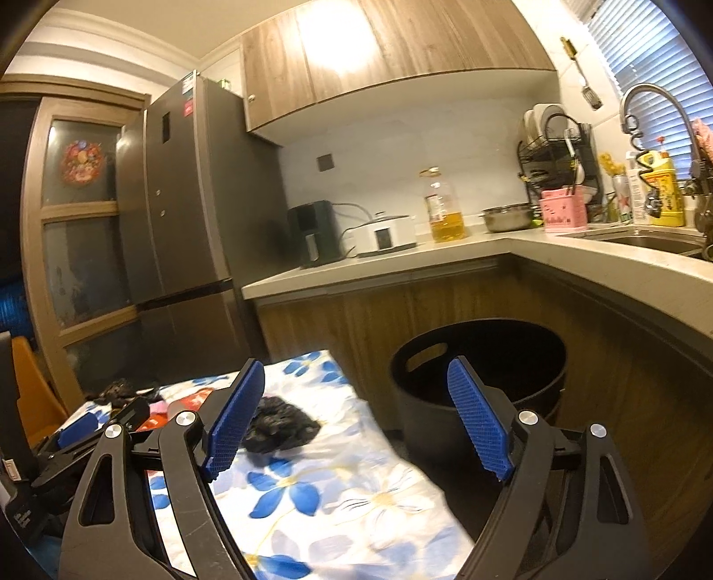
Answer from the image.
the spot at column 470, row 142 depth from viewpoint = 47 inches
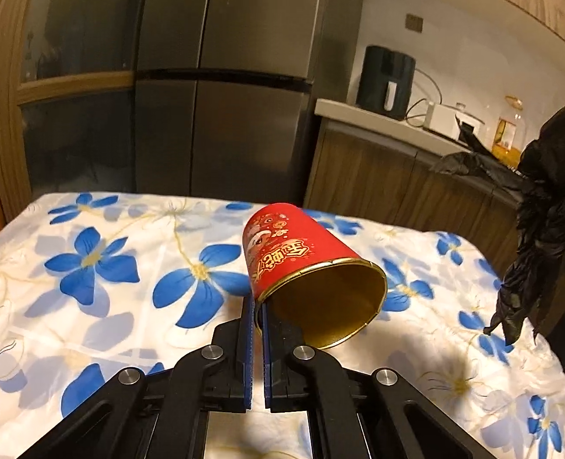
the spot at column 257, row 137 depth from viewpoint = 29 inches
